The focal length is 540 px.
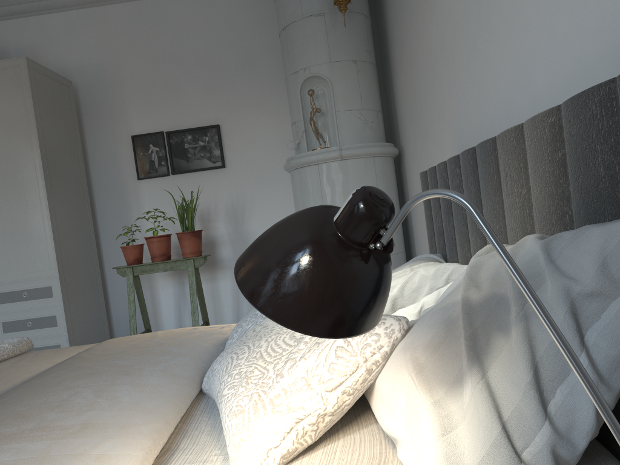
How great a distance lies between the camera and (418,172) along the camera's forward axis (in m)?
3.14

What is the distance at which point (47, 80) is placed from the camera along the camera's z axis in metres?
3.63

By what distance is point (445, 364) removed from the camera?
744mm

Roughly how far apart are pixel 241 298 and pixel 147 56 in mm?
1991

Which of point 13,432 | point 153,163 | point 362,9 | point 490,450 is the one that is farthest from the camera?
point 153,163

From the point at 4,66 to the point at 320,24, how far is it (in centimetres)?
201

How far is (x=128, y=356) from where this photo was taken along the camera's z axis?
1.43 meters

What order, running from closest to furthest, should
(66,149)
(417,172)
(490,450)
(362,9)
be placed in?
1. (490,450)
2. (417,172)
3. (362,9)
4. (66,149)

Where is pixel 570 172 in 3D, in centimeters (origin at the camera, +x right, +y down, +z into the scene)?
(42, -11, 87)

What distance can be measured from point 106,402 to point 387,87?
335cm

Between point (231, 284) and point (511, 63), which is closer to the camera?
point (511, 63)

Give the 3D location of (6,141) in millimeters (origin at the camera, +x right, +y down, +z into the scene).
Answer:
(-1932, -639, 3415)

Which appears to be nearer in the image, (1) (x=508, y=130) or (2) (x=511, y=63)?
(1) (x=508, y=130)

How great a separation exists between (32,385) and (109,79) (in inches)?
133

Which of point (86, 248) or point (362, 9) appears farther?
point (86, 248)

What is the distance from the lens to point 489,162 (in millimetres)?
1268

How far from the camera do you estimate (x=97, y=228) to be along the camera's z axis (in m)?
4.17

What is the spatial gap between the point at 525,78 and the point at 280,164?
2815mm

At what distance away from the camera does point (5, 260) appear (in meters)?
3.45

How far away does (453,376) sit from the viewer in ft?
2.38

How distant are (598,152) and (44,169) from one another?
11.2ft

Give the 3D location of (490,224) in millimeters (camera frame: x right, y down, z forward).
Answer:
(445, -44, 1320)

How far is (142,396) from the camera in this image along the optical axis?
44.3 inches
